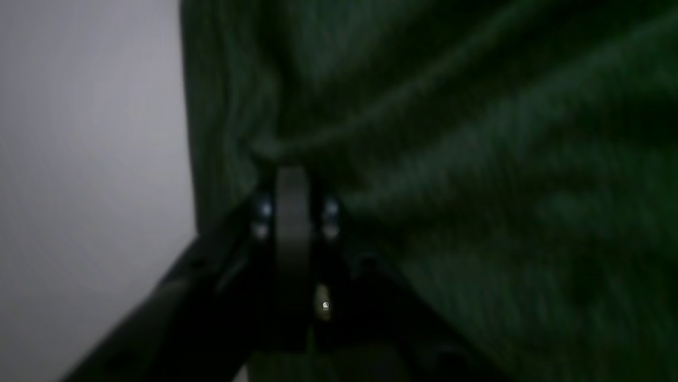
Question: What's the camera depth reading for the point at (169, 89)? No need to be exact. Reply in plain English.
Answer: The depth is 15 cm.

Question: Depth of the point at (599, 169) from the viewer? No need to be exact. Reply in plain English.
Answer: It's roughly 12 cm from the lens.

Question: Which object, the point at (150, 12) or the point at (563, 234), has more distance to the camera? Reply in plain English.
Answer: Looks like the point at (150, 12).

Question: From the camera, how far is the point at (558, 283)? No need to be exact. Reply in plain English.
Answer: Maybe 12 cm.

